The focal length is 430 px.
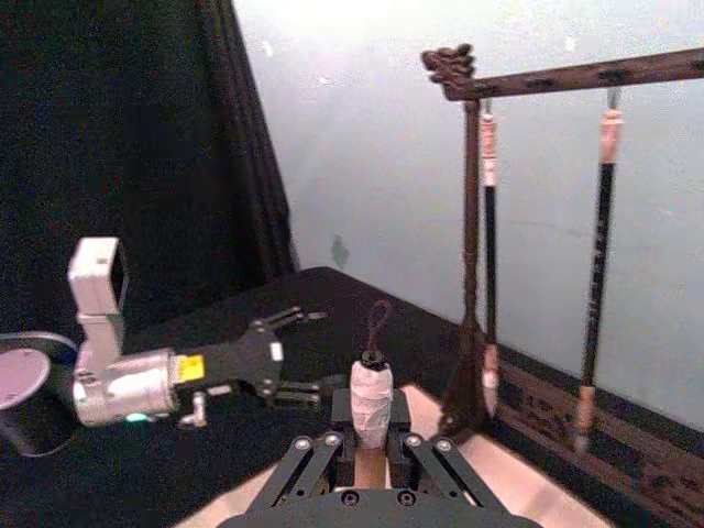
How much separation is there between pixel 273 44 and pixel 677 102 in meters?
0.678

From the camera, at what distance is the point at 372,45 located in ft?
1.979

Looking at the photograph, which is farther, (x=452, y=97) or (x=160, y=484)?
(x=160, y=484)

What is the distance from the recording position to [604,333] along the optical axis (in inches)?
18.36

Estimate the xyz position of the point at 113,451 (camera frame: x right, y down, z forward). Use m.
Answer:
(-0.279, 0.222, 0.509)

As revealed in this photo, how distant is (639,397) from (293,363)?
0.426 metres

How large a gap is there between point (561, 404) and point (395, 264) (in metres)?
0.438

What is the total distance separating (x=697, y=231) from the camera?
363mm

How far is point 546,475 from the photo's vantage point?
1.272 ft

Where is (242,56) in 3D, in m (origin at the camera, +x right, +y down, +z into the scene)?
(-0.221, -0.430, 0.889)

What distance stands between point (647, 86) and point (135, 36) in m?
0.825

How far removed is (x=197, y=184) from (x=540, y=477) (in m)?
0.813

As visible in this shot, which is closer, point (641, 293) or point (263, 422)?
point (641, 293)

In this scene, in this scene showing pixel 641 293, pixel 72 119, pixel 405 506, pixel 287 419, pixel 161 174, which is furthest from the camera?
pixel 161 174

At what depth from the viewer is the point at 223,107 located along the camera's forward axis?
0.910 meters

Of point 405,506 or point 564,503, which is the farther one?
point 564,503

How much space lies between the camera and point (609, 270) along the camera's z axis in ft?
1.435

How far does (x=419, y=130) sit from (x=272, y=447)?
0.439 meters

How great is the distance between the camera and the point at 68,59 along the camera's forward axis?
74.4 centimetres

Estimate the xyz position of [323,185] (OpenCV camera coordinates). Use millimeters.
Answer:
(-50, -154, 843)

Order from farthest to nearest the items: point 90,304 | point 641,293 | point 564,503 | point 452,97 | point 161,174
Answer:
point 161,174 > point 641,293 > point 564,503 > point 452,97 > point 90,304

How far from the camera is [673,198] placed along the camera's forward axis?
0.369 metres

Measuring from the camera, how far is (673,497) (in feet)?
0.930
